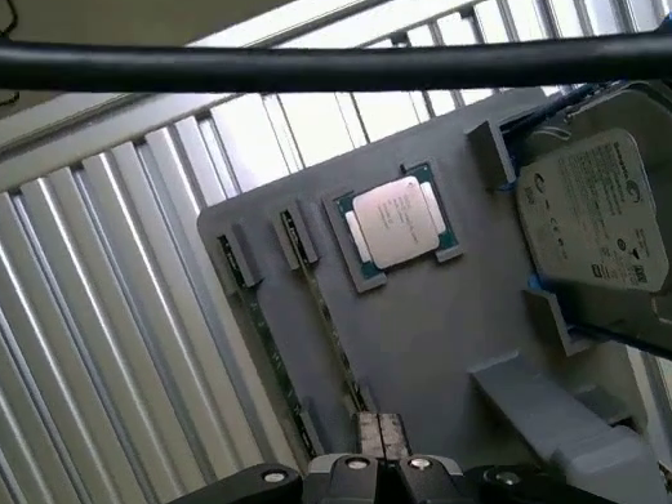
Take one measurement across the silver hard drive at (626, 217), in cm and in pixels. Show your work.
Actual span ≈ 9.9 cm
Opposite edges: (593, 96), (664, 351)
Span in the image = √((664 − 593)² + (351 − 96)²) = 265 px
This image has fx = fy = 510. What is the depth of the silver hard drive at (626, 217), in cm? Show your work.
Depth = focal length × actual span / span in the image = 510 × 9.9 / 265 = 19.1 cm
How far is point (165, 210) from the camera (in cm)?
29.6
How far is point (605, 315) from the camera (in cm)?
22.6
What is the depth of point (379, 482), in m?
0.11
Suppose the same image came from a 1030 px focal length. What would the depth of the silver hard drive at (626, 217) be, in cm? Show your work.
Depth = focal length × actual span / span in the image = 1030 × 9.9 / 265 = 38.5 cm
